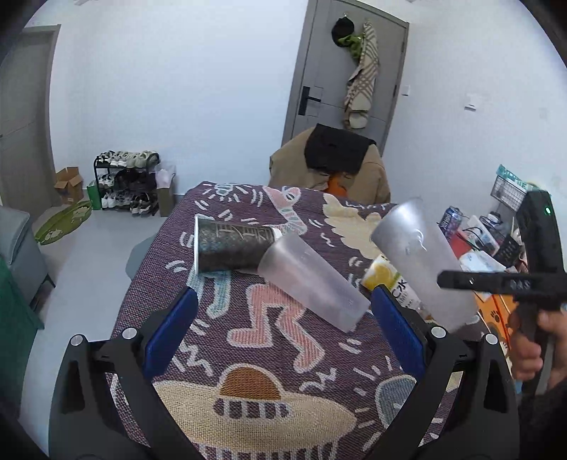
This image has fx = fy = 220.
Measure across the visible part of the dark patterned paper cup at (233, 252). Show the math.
Physical span ≈ 6.8 cm
Edges: (231, 269), (238, 224)
Apparent span = √((238 - 231)² + (269 - 224)²) = 46 px
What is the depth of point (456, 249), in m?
0.528
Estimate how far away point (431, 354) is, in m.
0.056
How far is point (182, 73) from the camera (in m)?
1.232
